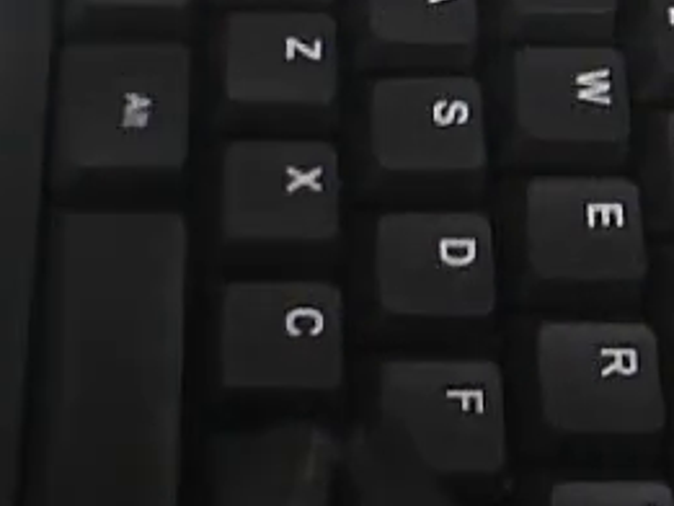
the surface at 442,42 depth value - 16.6 centimeters
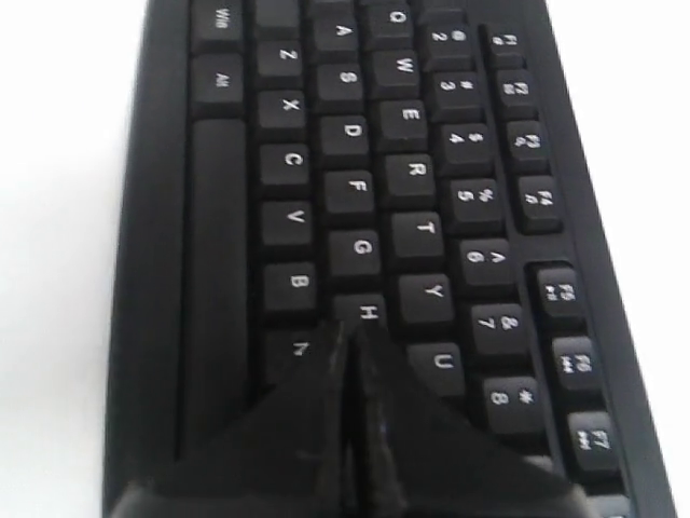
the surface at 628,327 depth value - 14.8 centimeters
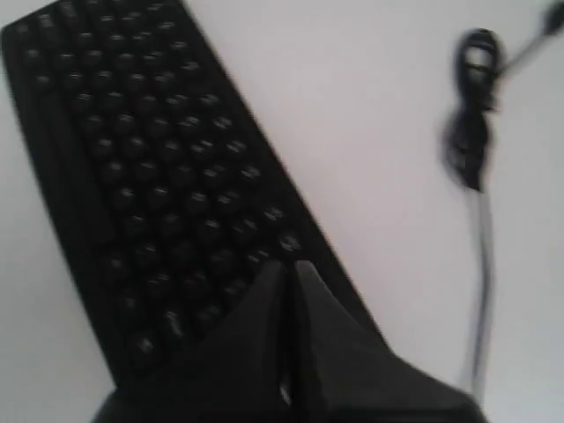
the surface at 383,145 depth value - 28.4 centimeters
